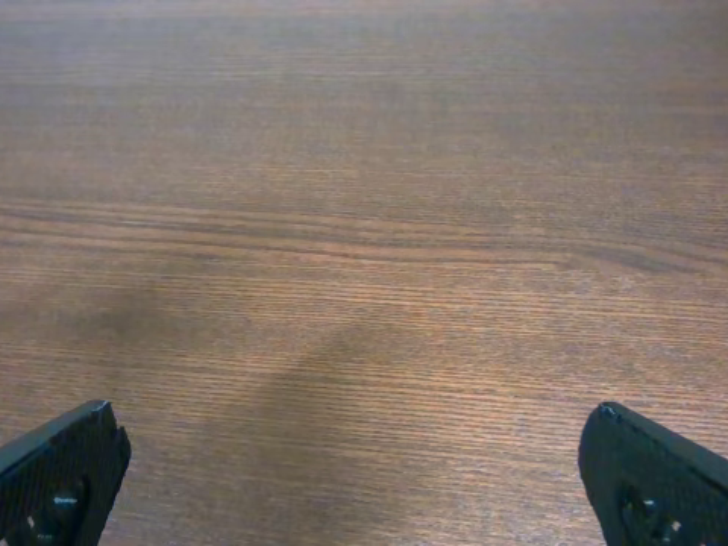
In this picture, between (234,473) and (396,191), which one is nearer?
(234,473)

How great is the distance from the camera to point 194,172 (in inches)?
12.44

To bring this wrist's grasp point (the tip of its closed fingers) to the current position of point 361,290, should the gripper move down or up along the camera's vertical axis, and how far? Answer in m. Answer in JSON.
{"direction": "up", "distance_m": 0.026}

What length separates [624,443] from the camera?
83 millimetres

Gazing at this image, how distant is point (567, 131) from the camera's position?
1.078 feet

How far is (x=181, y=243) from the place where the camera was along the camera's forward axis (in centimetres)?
28.0

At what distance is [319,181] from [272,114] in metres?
0.080

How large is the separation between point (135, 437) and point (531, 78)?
348mm

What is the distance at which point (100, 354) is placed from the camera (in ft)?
0.782

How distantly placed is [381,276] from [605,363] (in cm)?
11.4

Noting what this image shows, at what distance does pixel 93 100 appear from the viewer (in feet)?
1.209

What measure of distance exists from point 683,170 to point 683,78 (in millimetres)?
104

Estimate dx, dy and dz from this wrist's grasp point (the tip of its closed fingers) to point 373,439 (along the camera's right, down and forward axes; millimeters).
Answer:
(7, 36, 116)

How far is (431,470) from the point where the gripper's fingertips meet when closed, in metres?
0.121

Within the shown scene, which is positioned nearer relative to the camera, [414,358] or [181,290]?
[414,358]

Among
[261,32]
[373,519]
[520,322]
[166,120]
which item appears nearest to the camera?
[373,519]

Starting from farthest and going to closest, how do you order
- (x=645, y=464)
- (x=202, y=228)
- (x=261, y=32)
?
(x=261, y=32)
(x=202, y=228)
(x=645, y=464)

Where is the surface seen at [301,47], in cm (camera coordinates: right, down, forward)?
(-5.2, -18.6, 40.3)

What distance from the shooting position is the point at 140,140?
1.106ft

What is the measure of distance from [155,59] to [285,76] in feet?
0.384

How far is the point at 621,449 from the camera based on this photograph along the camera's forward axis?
84mm

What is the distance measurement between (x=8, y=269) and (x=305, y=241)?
0.170m

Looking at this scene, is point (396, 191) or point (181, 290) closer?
point (181, 290)

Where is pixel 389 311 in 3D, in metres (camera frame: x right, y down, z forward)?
(0.012, 0.019, 0.249)

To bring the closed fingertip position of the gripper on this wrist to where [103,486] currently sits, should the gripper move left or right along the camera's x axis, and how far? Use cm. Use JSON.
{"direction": "left", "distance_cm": 4.5}

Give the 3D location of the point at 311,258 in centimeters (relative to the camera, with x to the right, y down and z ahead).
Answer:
(-2.9, -0.8, 27.1)

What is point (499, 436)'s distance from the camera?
211 mm
